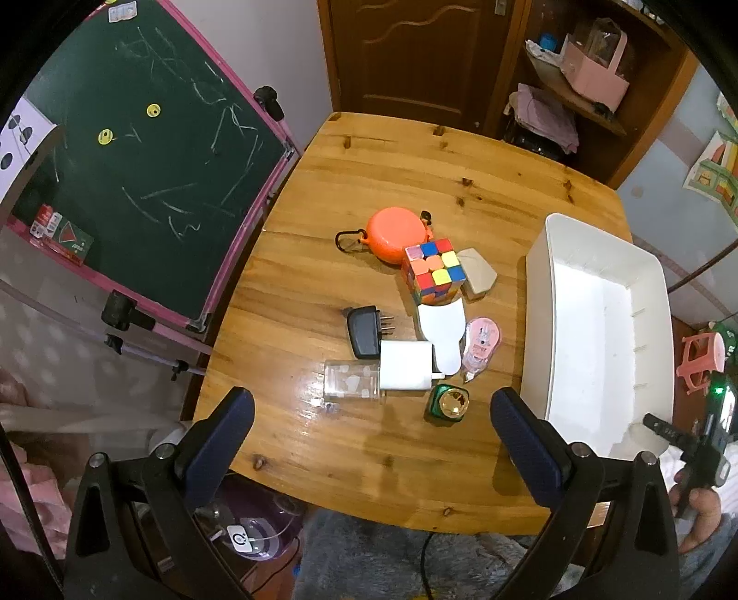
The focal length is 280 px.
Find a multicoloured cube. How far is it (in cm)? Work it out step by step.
Pixel: (431, 269)
Endpoints: (423, 243), (443, 301)
Span in pixels = √((443 − 423)² + (301 − 243)²) = 61 px
Real span ≈ 7.0 cm
Depth = focal length × real span ÷ span in pixels = 280 × 7.0 ÷ 61 = 32.1 cm
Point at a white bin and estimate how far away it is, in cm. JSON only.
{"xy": [598, 363], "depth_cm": 30.0}
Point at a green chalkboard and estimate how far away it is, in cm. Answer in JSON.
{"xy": [162, 199], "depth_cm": 37.2}
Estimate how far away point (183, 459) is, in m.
0.062
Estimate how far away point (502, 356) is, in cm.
31.8
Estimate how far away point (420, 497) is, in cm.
26.8
